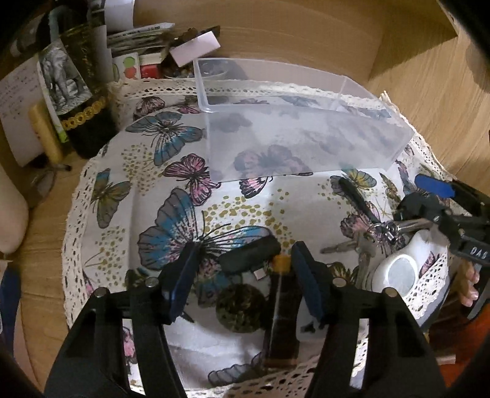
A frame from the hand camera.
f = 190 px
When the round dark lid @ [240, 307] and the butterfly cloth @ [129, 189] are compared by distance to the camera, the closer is the round dark lid.
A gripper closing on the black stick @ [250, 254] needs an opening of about 20 mm.
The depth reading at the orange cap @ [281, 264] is 118 mm.
